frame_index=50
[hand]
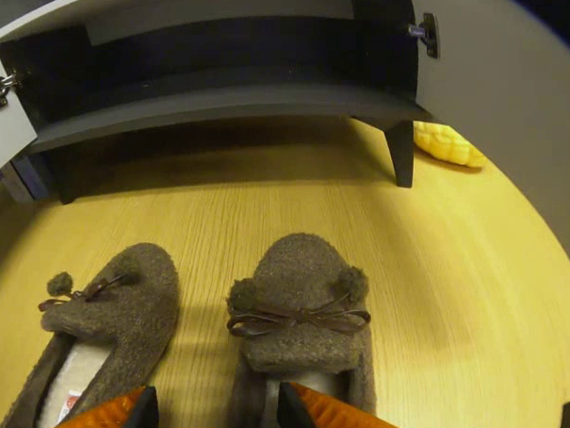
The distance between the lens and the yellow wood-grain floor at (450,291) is 25.5 centimeters.
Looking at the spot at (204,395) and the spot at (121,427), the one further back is the spot at (204,395).
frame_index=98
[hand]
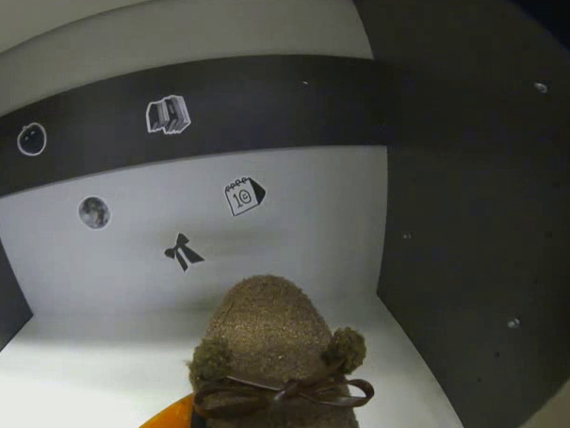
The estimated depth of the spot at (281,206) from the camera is 33.3 centimeters.
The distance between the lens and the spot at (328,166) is 32.8 centimeters.
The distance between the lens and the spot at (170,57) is 26.4 centimeters.
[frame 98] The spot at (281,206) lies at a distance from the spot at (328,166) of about 7.3 centimeters.
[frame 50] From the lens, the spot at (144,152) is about 45.7 centimeters away.
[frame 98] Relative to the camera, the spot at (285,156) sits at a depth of 31.8 centimeters.
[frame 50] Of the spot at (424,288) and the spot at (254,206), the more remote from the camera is the spot at (254,206).
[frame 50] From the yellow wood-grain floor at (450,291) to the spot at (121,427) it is 28.8 centimeters.
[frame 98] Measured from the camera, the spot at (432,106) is 22.1 centimeters away.
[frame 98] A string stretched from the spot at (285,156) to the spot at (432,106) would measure 16.4 centimeters.
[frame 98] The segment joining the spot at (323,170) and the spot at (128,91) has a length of 22.8 centimeters.
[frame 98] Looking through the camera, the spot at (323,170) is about 32.9 centimeters away.
